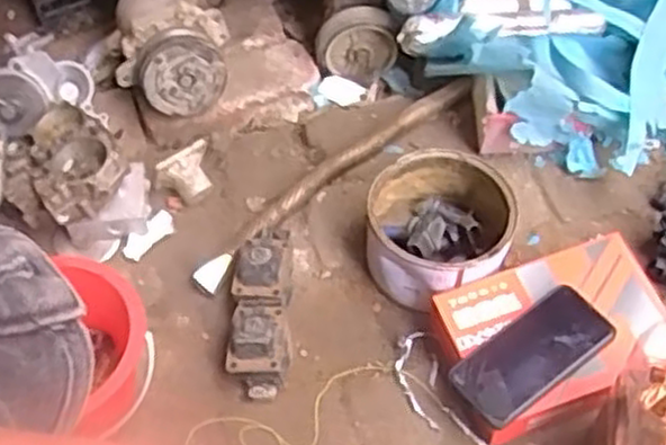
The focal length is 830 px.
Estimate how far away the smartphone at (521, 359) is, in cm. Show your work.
Edge pixels: (463, 409), (594, 308)
Actual size parallel to the image plane ≈ 15.7 cm
Size in the image = sqrt((594 - 463)^2 + (409 - 308)^2) = 165 px
Distance = focal length * actual size / size in the image = 830 * 15.7 / 165 = 79.0 cm
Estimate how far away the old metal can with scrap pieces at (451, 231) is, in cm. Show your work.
Edge pixels: (422, 150), (422, 312)
Actual size parallel to the image plane ≈ 17.3 cm
Size in the image = 312 - 150 = 162 px
Distance = focal length * actual size / size in the image = 830 * 17.3 / 162 = 88.6 cm
